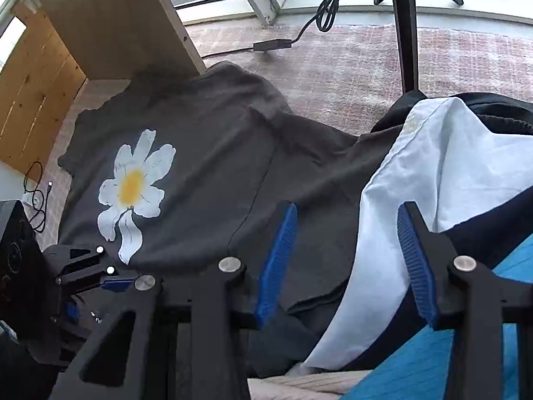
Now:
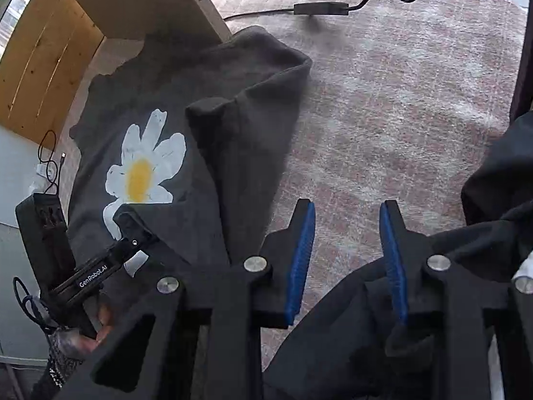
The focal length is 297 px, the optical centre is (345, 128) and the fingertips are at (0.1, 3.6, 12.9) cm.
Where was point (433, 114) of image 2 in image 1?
[351, 105]
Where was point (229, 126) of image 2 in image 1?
[207, 134]
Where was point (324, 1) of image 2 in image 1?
[275, 39]
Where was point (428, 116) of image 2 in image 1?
[347, 107]
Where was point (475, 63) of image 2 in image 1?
[380, 69]
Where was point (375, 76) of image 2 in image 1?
[311, 86]
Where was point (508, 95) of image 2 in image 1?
[401, 85]
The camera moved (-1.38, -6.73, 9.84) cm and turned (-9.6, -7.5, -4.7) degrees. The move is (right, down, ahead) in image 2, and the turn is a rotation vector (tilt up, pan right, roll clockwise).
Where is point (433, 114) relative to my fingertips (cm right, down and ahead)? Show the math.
In image 1: (351, 105)
Lens distortion: small
With the camera's turn undone = (351, 105) rotated by (9.6, 7.5, 4.7) degrees = (395, 55)
Parallax in y = 55 − 114 = -59 px
Pixels from centre = 55 − 128 = -73 px
Depth = (focal length × move down − pixels from centre × move ahead) ÷ parallax = (297 × (-6.73) − (-73) × 9.84) ÷ (-59) = (-1998.81 − (-718.32)) ÷ (-59) = -1280.49 ÷ (-59) = 21.7 cm
Right of the camera ≈ 6.7 cm
Down from the camera ≈ -1.1 cm
From the fingertips = (right, down, depth) − fingertips = (6.7, -1.1, 21.7) − (0.1, 3.6, 12.9) = (6.6, -4.7, 8.8) cm
Would closing now pinch that exact spot? no
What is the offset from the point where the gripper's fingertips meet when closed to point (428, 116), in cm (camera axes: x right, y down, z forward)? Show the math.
In image 1: (347, 107)
Lens distortion: small
With the camera's turn undone = (347, 107) rotated by (9.6, 7.5, 4.7) degrees = (391, 57)
Parallax in y = 57 − 116 = -59 px
Pixels from centre = 57 − 128 = -71 px
Depth = (focal length × move down − pixels from centre × move ahead) ÷ parallax = (297 × (-6.73) − (-71) × 9.84) ÷ (-59) = (-1998.81 − (-698.64)) ÷ (-59) = -1300.17 ÷ (-59) = 22.0 cm
Right of the camera ≈ 6.3 cm
Down from the camera ≈ -0.9 cm
From the fingertips = (right, down, depth) − fingertips = (6.3, -0.9, 22.0) − (0.1, 3.6, 12.9) = (6.2, -4.5, 9.1) cm
Would closing now pinch that exact spot? no
